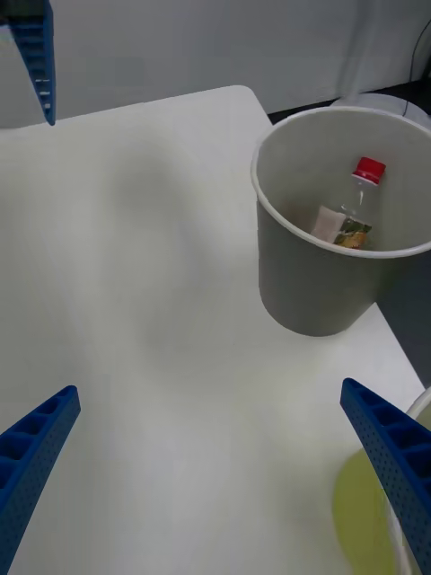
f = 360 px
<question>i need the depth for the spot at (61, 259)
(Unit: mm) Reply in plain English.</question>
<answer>587 mm, roughly.</answer>
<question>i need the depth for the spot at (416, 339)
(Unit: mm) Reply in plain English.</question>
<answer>1259 mm, roughly.</answer>
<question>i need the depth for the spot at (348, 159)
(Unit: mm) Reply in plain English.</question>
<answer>440 mm, roughly.</answer>
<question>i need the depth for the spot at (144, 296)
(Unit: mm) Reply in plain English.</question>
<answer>546 mm, roughly.</answer>
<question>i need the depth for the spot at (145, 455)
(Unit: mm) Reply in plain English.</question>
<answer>429 mm, roughly.</answer>
